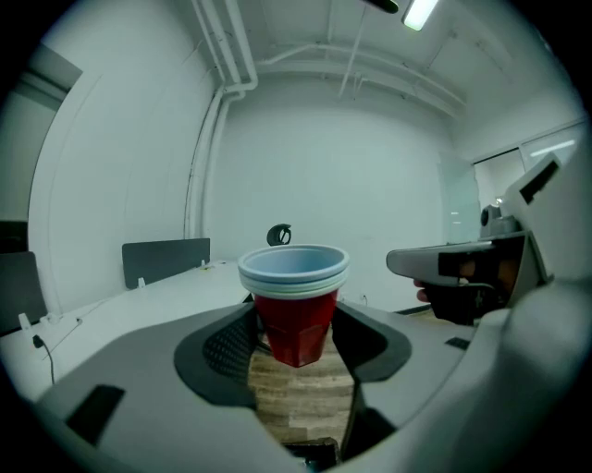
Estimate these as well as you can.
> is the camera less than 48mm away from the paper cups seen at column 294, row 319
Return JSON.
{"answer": false}
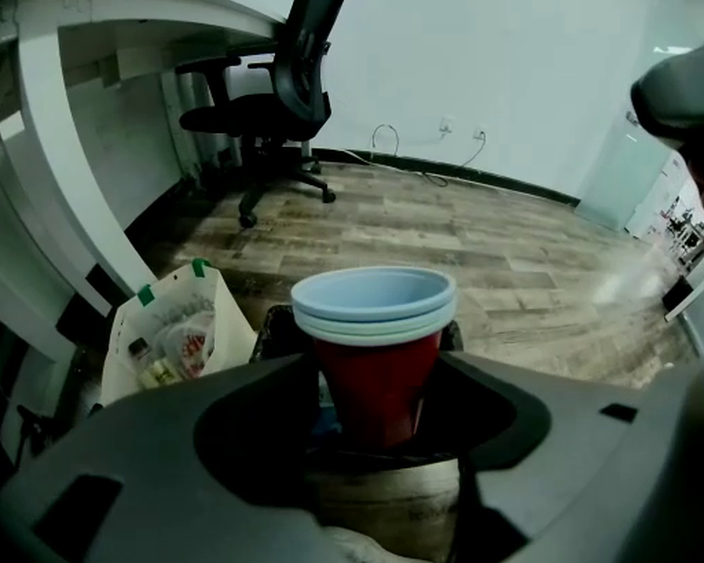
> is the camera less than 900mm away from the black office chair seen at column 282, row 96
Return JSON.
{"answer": true}
